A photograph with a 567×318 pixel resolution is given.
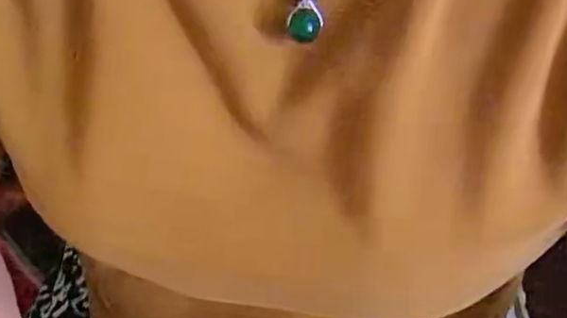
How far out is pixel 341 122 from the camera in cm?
20.2

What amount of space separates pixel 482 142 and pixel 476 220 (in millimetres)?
30

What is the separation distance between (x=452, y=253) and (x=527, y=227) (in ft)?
0.090

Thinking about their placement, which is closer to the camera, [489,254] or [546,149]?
[546,149]

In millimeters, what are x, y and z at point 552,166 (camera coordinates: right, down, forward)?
(89, 2, 200)

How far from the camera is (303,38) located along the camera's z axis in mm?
196

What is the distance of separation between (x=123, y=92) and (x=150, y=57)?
1.7 centimetres

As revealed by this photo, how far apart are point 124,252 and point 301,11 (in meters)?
0.137

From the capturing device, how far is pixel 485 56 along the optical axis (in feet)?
0.603

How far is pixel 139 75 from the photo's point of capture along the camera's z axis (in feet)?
0.703

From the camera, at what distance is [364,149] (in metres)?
0.203

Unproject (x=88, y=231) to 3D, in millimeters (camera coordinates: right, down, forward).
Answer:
(-84, 31, 259)

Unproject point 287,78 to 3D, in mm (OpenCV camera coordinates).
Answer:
(1, -27, 205)

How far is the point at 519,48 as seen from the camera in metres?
0.181

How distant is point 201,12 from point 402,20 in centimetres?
6.8

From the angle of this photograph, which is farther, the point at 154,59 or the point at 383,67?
the point at 154,59

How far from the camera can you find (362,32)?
0.618 ft

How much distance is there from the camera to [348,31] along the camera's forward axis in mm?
190

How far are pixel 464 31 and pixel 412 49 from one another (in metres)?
0.016

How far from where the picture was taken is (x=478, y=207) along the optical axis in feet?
0.681

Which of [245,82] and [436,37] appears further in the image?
[245,82]
